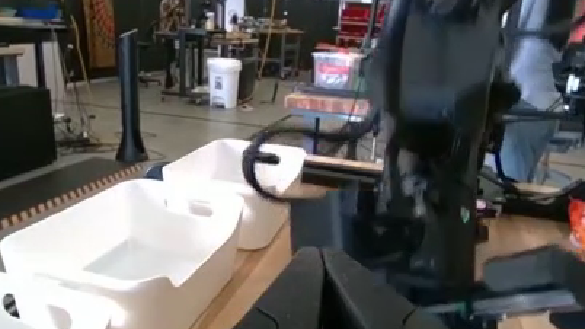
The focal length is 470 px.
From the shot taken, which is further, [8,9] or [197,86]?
[197,86]

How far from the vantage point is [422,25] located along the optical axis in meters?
0.23

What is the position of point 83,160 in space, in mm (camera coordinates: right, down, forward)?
(-1634, -28, 3651)

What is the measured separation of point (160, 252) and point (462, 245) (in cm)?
34.9

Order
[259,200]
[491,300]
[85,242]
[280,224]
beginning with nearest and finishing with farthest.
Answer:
[491,300]
[85,242]
[259,200]
[280,224]

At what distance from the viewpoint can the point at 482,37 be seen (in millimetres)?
232

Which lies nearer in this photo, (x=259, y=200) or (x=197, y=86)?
(x=259, y=200)

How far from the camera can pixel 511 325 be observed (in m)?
0.43

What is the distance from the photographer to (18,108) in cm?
318.2

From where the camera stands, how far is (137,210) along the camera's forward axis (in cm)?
50.2

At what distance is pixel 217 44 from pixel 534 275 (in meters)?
5.69

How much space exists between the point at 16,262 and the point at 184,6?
5.48m

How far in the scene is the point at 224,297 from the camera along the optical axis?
44.1 centimetres

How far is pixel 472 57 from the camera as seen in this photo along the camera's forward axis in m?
0.23

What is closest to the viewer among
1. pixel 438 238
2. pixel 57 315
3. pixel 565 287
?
pixel 565 287

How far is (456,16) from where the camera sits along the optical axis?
0.768ft

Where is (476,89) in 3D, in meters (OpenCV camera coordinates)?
(0.090, -0.036, 0.234)

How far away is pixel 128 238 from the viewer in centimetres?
50.1

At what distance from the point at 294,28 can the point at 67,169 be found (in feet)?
9.97

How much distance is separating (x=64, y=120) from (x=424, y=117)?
447.3cm

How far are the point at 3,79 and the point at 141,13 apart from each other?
196.4cm

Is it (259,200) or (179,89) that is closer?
(259,200)

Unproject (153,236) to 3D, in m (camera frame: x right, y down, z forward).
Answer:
(-0.151, 0.078, 0.505)
